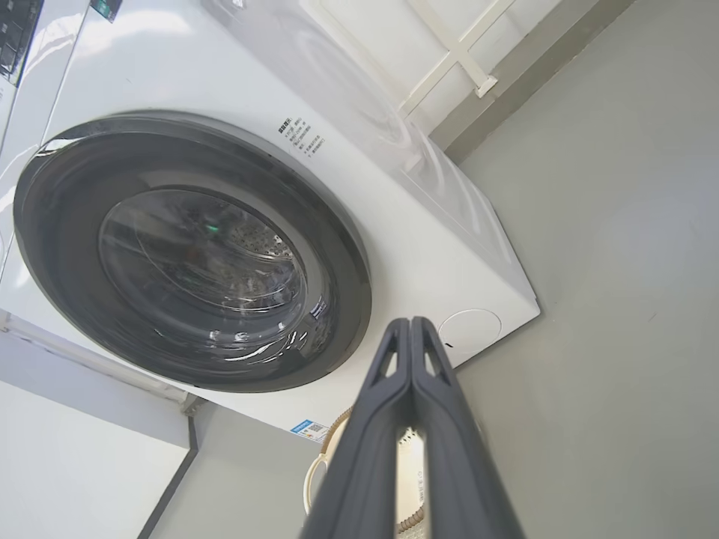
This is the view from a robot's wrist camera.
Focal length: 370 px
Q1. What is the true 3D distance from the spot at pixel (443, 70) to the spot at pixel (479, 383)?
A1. 85.2 cm

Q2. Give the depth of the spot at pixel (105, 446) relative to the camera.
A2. 151.7 cm

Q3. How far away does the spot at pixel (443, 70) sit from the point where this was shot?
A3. 99.7 cm

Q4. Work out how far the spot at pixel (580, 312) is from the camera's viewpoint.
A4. 51.2 cm

